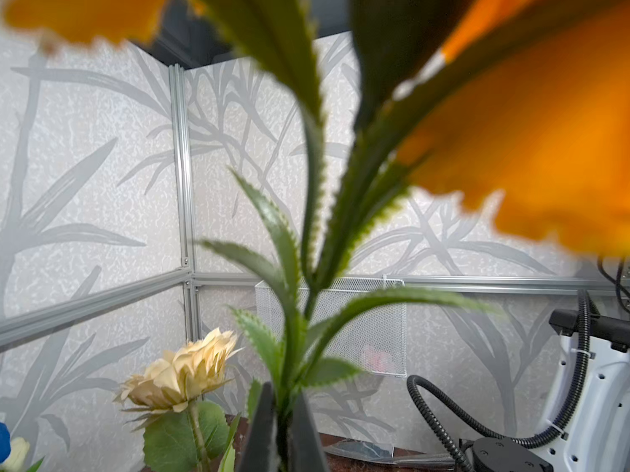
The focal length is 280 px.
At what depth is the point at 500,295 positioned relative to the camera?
0.686m

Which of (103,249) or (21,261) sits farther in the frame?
(103,249)

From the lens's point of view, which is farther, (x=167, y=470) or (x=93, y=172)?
(x=93, y=172)

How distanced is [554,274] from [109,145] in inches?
39.61

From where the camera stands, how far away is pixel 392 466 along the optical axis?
640mm

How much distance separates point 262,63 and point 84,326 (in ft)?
2.251

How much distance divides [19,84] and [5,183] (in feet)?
0.525

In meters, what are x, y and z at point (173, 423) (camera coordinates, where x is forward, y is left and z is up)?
(0.213, 0.113, -0.140)

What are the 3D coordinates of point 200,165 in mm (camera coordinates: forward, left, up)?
(815, 345, 197)

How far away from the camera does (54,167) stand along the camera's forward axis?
477 millimetres

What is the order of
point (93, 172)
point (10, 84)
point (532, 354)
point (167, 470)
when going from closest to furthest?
point (167, 470) → point (10, 84) → point (93, 172) → point (532, 354)

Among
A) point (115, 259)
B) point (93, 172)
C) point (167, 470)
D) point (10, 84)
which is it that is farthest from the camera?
point (115, 259)

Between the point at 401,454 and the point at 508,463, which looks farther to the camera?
the point at 401,454

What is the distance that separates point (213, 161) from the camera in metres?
0.807

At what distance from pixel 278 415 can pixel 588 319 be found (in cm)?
47.8

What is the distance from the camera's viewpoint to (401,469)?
2.077ft

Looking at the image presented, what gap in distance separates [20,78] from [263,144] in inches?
19.44

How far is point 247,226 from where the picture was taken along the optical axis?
2.629 ft

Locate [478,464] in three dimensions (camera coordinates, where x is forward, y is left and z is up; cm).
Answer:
(30.8, -16.4, -21.9)

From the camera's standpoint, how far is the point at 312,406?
0.799m

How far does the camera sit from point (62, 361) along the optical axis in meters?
0.487

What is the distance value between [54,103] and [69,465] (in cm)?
64.6

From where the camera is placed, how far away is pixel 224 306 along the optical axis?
32.72 inches
